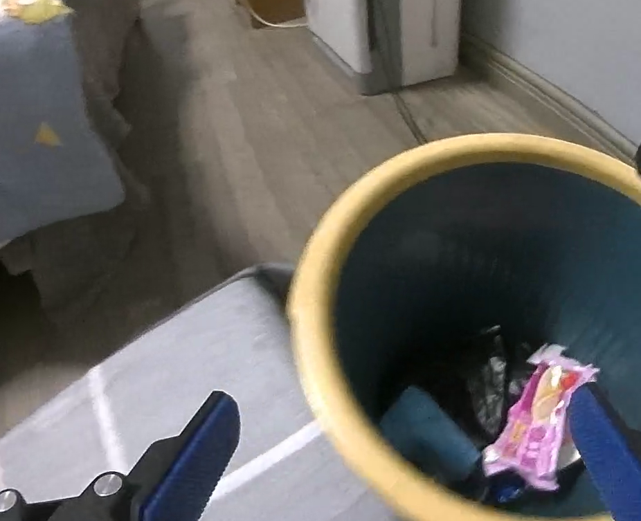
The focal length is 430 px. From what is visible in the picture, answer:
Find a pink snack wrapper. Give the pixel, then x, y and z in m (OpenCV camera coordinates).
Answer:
(534,428), at (0.157, 0.128, 0.275)

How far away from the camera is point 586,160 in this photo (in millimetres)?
243

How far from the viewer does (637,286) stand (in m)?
0.251

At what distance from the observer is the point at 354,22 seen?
2.423 feet

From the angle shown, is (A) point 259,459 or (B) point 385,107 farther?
(B) point 385,107

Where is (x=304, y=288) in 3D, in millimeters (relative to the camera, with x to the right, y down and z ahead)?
(-8, 14, 212)

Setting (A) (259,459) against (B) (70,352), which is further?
(B) (70,352)

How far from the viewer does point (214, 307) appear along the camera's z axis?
256 millimetres

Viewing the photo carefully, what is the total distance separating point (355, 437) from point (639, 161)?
0.148 meters

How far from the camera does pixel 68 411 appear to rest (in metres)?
0.230

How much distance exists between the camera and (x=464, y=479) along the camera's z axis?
0.924 ft

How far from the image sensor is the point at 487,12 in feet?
2.418

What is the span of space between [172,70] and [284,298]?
1.144 m

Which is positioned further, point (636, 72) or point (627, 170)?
point (636, 72)

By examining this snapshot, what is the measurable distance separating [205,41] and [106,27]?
1.411 ft

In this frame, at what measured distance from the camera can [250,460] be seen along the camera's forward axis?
0.194 m

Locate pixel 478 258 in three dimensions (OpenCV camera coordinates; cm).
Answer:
(12.7, -0.2, 32.8)

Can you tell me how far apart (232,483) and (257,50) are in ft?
3.849
